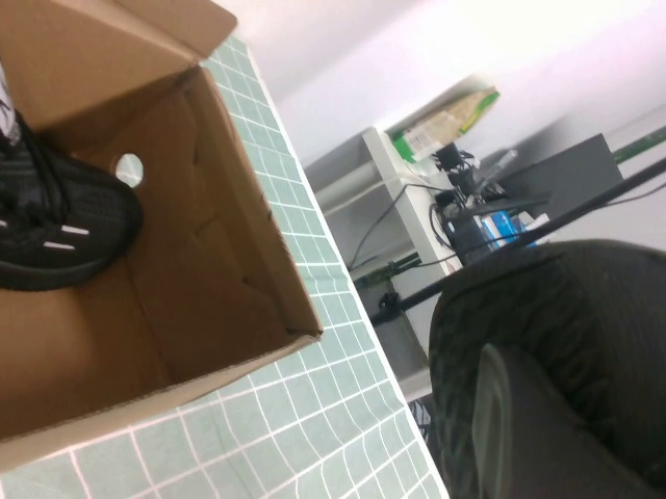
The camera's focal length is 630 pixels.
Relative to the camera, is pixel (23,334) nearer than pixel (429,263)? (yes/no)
yes

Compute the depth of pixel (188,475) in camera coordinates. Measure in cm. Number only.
41

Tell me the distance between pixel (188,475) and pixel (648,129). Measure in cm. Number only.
210

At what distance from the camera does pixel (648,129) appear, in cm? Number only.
208

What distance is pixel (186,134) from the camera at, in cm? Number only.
42

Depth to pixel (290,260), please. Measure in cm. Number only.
39

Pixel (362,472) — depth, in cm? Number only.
58

